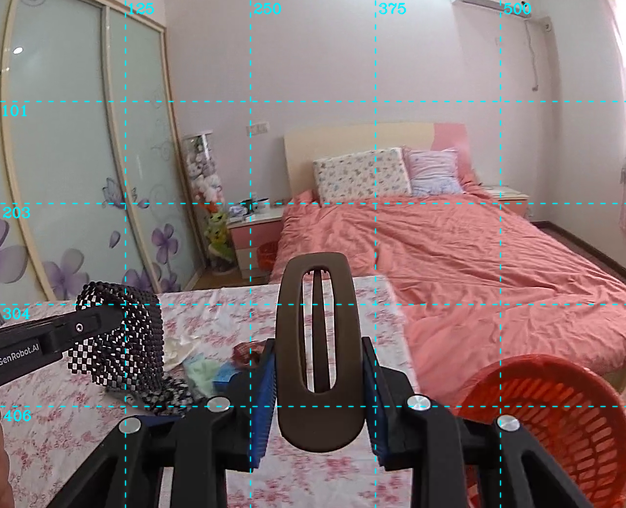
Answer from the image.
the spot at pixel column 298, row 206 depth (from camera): 7 feet
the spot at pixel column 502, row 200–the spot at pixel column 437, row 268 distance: 5 feet
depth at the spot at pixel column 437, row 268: 4 feet
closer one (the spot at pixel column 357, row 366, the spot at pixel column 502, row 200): the spot at pixel column 357, row 366
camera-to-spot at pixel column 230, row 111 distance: 7 feet
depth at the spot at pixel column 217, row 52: 6 feet
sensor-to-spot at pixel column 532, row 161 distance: 7 feet
